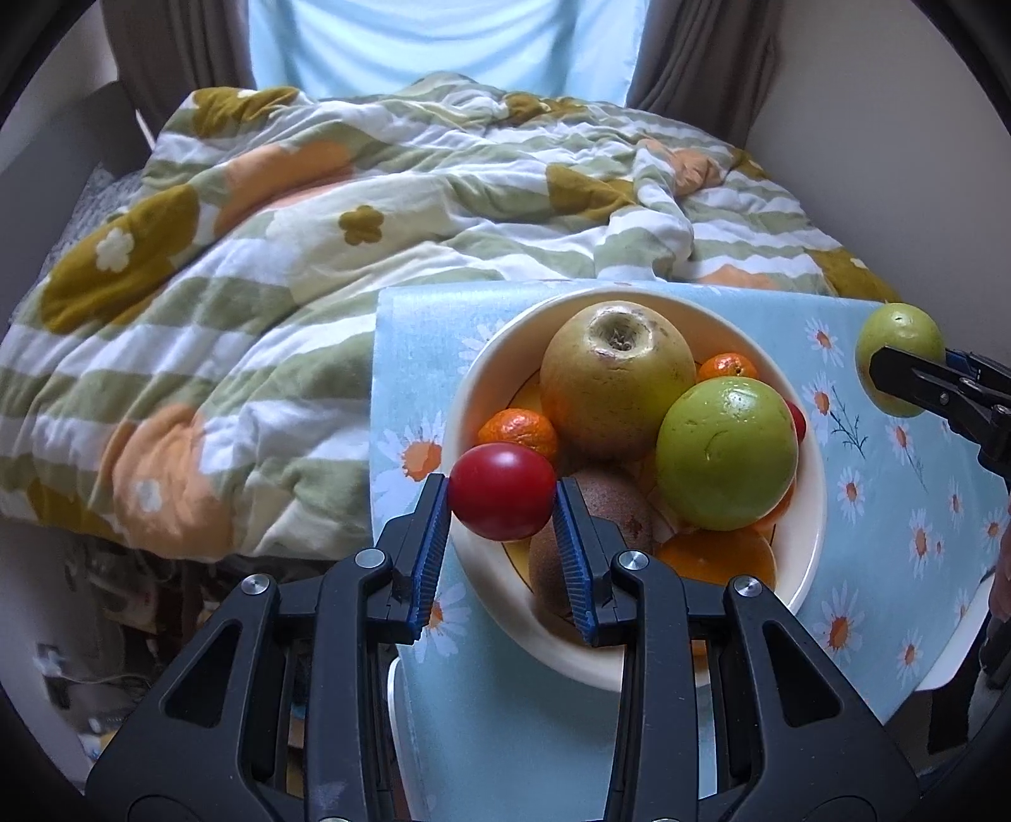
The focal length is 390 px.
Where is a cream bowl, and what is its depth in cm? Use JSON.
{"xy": [507, 363], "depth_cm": 18.1}
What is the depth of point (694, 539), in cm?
12.2
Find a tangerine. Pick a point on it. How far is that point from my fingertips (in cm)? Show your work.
Where the fingertips would meet: at (502, 488), depth ~ 13.1 cm
Tangerine: at (521, 426), depth ~ 15.4 cm
Ahead = object depth - fingertip depth = 15.4 - 13.1 = 2.3 cm
Right of the fingertips ~ 0.8 cm
Down from the fingertips ~ -1.9 cm
Distance = sqrt(ahead**2 + right**2 + down**2) = sqrt(2.3**2 + 0.8**2 + (-1.9)**2) = 3.1 cm
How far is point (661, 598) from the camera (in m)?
0.065
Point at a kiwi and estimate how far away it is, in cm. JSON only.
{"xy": [612, 497], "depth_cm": 14.0}
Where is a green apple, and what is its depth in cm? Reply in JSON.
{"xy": [728, 441], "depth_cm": 10.2}
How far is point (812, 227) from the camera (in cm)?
64.7
